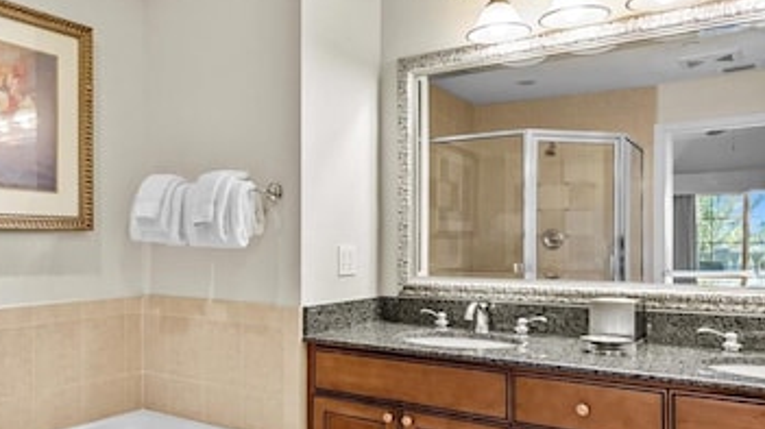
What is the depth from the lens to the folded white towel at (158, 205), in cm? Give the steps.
Edge pixels: (158, 173), (158, 244)
Physical span across the line of sight ≈ 27.0 cm
Apparent span = 244 − 173 = 71 px
Focal length ≈ 670 px
Distance = focal length × physical span ÷ apparent span = 670 × 27.0 ÷ 71 = 254.8 cm
